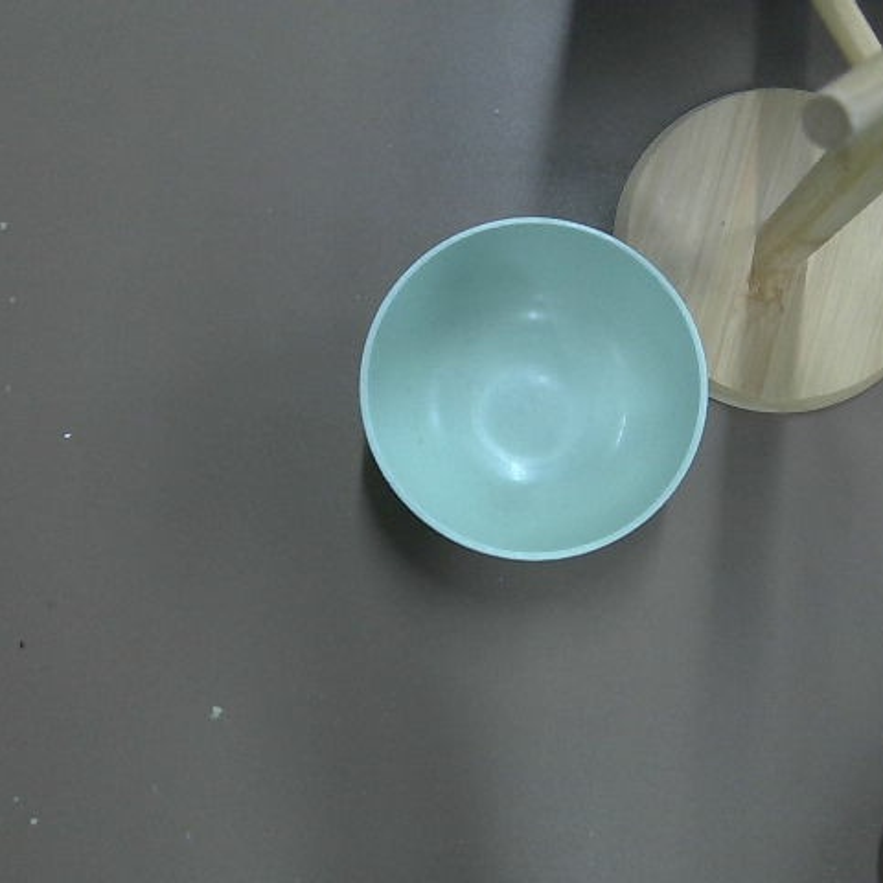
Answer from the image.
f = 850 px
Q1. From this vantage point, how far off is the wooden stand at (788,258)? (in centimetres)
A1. 36.3 centimetres

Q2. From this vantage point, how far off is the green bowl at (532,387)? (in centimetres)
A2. 37.5 centimetres

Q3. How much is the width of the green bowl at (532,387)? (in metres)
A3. 0.134 metres

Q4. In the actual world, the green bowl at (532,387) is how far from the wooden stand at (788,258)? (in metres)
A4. 0.122 metres

